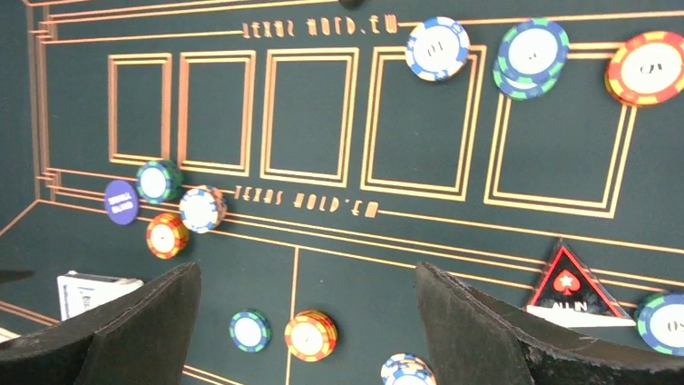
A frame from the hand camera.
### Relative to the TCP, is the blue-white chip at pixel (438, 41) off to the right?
Yep

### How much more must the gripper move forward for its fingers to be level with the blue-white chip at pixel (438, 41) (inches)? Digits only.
7.3

